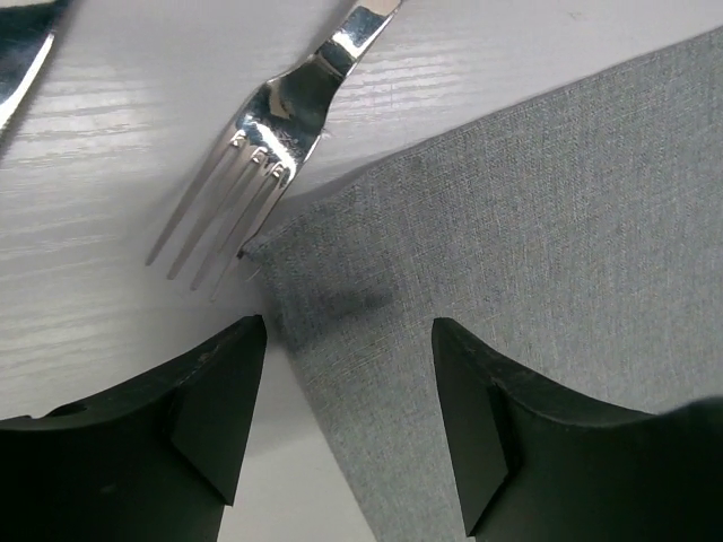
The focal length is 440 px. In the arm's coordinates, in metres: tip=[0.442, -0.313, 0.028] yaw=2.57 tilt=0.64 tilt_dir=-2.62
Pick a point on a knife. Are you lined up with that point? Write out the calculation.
Knife: pixel (22, 63)
Where the gripper would land if lowered vertically: (337, 312)
Gap right in the picture ~ -0.078 m
Gap up in the picture ~ 0.079 m
Picture right, in the arm's axes = (cos(yaw), sin(yaw)) = (cos(2.57), sin(2.57)) = (-0.841, 0.541)
Picture up, in the arm's axes = (-sin(yaw), cos(yaw)) = (-0.541, -0.841)
Move = gap right * picture right + gap up * picture up = -0.078 * (-0.841, 0.541) + 0.079 * (-0.541, -0.841) = (0.023, -0.109) m
Target = tip + move = (0.442, -0.313) + (0.023, -0.109) = (0.465, -0.422) m
Length of the move = sqrt(0.023**2 + (-0.109)**2) = 0.111 m
Lined up (within 0.02 m)? 0.111 >= 0.02, so no
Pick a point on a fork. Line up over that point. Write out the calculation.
Fork: pixel (259, 141)
Where the gripper would land if lowered vertically: (337, 312)
Gap right in the picture ~ -0.023 m
Gap up in the picture ~ 0.060 m
Picture right, in the arm's axes = (cos(yaw), sin(yaw)) = (cos(2.57), sin(2.57)) = (-0.841, 0.541)
Picture up, in the arm's axes = (-sin(yaw), cos(yaw)) = (-0.541, -0.841)
Move = gap right * picture right + gap up * picture up = -0.023 * (-0.841, 0.541) + 0.060 * (-0.541, -0.841) = (-0.013, -0.063) m
Target = tip + move = (0.442, -0.313) + (-0.013, -0.063) = (0.429, -0.376) m
Length of the move = sqrt((-0.013)**2 + (-0.063)**2) = 0.064 m
Lined up to begin with (within 0.02 m)? 0.064 >= 0.02, so no
